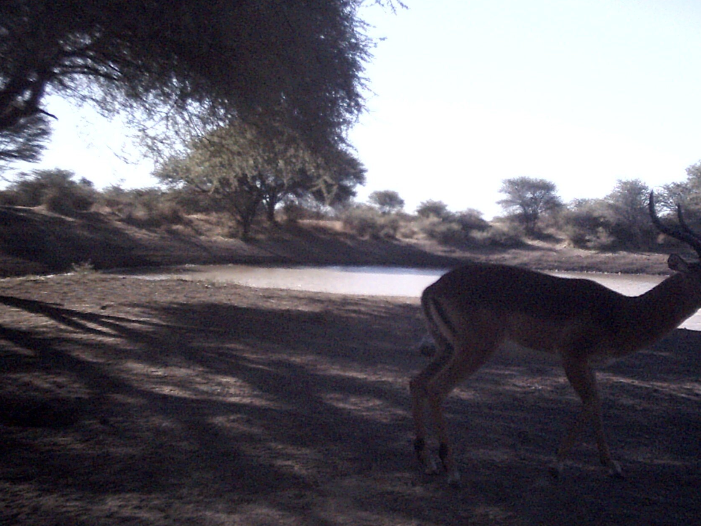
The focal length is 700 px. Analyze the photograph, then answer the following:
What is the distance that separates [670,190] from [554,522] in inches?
639

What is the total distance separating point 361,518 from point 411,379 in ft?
4.98

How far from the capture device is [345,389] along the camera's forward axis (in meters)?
7.30

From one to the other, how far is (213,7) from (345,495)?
8.65m

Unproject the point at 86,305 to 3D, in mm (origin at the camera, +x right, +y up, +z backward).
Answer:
(-4382, -701, -11827)

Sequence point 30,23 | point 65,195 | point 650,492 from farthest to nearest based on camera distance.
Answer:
point 65,195 → point 30,23 → point 650,492

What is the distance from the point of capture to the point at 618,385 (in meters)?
8.12

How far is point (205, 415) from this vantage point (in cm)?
607

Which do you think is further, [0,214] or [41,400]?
[0,214]

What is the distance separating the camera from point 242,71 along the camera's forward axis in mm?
11845

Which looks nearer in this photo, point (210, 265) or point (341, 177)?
point (341, 177)

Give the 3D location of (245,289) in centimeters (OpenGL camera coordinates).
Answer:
(-231, -59, -1551)

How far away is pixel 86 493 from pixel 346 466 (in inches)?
67.7

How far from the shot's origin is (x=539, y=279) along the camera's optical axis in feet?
18.7

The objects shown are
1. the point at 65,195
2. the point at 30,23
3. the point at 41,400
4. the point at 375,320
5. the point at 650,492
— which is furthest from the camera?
the point at 65,195

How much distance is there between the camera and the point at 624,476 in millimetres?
5097

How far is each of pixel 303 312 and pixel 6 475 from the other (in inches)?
321

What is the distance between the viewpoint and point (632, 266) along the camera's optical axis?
68.6 ft

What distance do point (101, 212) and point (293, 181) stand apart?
358 inches

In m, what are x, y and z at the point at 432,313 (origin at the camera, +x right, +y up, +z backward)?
(0.66, -0.40, -5.62)

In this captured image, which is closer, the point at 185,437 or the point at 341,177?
the point at 185,437

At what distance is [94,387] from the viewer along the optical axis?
6.80m

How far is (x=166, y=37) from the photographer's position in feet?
37.2
